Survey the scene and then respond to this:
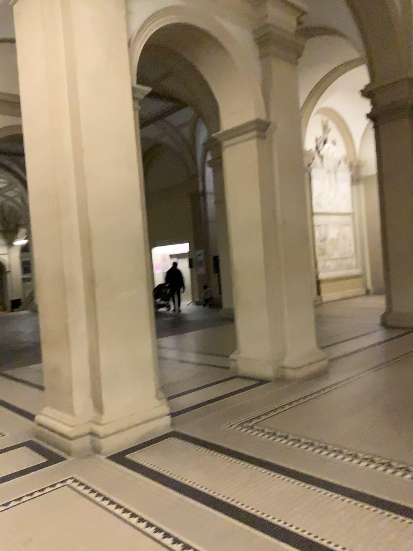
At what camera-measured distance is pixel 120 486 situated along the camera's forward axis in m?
3.02

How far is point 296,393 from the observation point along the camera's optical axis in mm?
4691

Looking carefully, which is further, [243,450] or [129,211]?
[129,211]

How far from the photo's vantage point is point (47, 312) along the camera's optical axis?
396cm

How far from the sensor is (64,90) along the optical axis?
3.78m

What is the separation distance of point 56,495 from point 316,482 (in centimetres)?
167

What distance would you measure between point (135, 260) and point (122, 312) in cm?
46

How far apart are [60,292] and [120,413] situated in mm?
1141

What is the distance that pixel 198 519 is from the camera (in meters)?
2.56

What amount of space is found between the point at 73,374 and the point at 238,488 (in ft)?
5.83

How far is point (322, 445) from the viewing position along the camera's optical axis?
3.40m

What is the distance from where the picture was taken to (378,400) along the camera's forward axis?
4.30 metres

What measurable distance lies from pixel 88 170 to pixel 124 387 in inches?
72.3

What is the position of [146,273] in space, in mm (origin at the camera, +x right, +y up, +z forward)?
(-528, -35, 4078)

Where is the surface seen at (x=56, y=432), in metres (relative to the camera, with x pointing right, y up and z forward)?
(-1.31, -1.43, 4.01)

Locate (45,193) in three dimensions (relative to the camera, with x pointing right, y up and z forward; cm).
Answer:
(-135, 64, 385)

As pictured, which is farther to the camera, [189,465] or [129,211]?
[129,211]

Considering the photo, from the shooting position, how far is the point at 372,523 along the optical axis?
2.40 meters

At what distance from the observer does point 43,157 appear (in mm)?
3850

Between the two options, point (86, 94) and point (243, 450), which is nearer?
point (243, 450)

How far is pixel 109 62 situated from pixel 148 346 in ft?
8.14
